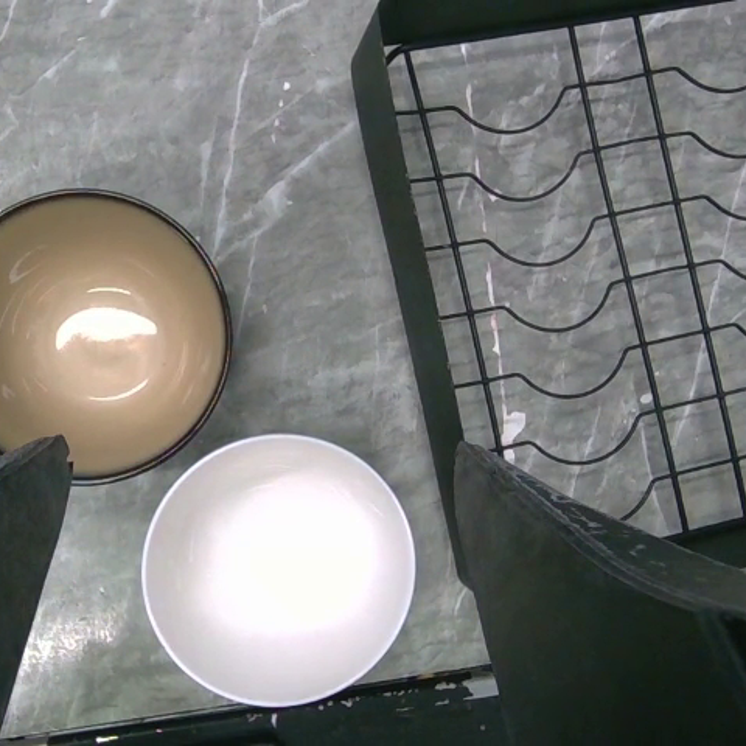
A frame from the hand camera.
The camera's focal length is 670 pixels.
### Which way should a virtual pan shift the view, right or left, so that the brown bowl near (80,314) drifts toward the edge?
Right

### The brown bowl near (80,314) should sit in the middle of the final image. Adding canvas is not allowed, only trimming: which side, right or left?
Right

